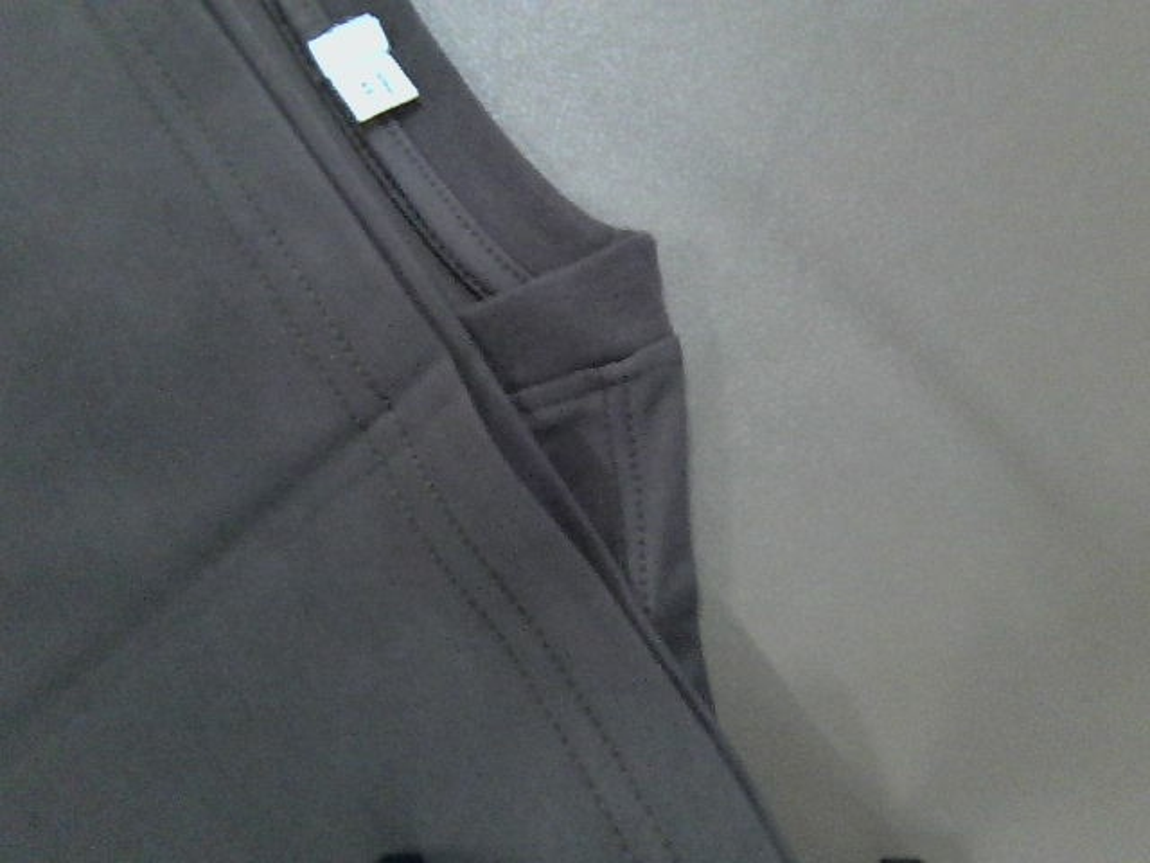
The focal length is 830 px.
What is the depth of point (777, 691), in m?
0.142
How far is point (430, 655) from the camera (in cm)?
14.1
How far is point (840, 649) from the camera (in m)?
0.142
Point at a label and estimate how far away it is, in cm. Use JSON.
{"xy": [365, 69], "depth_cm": 14.9}
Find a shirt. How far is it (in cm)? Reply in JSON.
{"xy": [216, 540], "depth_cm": 14.4}
